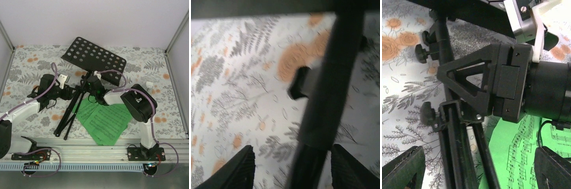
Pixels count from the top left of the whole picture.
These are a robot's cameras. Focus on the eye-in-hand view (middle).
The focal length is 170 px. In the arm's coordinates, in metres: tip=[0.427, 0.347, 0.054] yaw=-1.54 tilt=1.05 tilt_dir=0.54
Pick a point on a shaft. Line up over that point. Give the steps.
Shaft: at (332, 78)
Where the gripper would land: (294, 156)
Offset right in the image ≈ 0.029 m
Offset up in the image ≈ 0.038 m
Image right, in the arm's axes = (cos(yaw), sin(yaw)) = (cos(-1.54), sin(-1.54)) = (0.031, -1.000)
Image up, in the arm's axes = (-sin(yaw), cos(yaw)) = (1.000, 0.031)
Move = offset right × image right + offset up × image up = 0.029 × (0.031, -1.000) + 0.038 × (1.000, 0.031) = (0.039, -0.028) m
Goal = tip + move = (0.427, 0.347) + (0.039, -0.028) = (0.466, 0.319) m
Distance to move = √(0.039² + (-0.028)²) = 0.048 m
Lined up before moving (within 0.02 m)? 0.048 ≥ 0.02, so no
